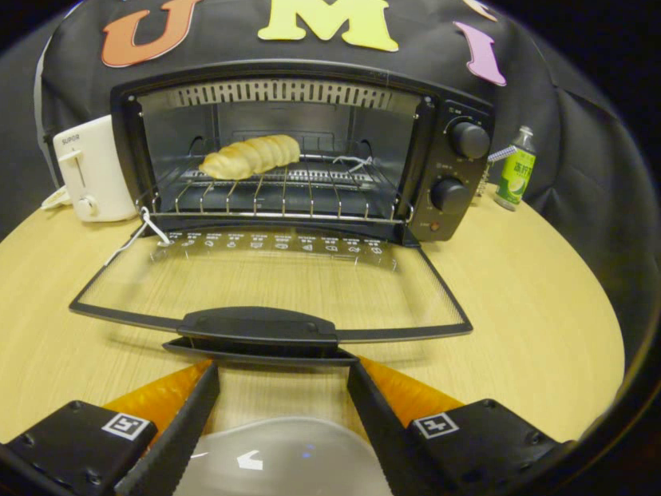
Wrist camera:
[INFO] closer to viewer pixel (x=421, y=253) vs pixel (x=467, y=245): pixel (x=421, y=253)
[INFO] pixel (x=285, y=113) compared to pixel (x=344, y=236), nearer: pixel (x=344, y=236)
[INFO] the white pop-up toaster located at (x=90, y=171) camera range: 7 inches
[INFO] pixel (x=352, y=311) z distance from camera: 8 inches
